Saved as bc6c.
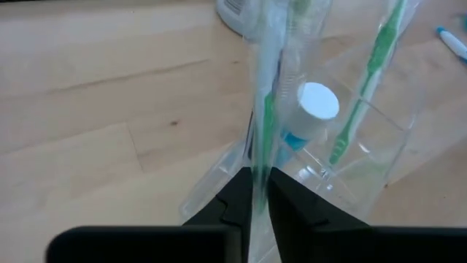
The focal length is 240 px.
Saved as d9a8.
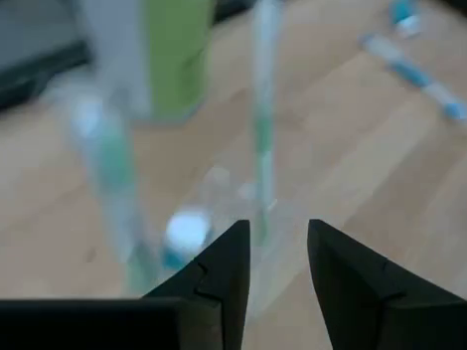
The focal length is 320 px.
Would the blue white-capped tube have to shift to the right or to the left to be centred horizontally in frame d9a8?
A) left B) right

A)

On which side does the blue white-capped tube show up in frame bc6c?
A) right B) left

A)

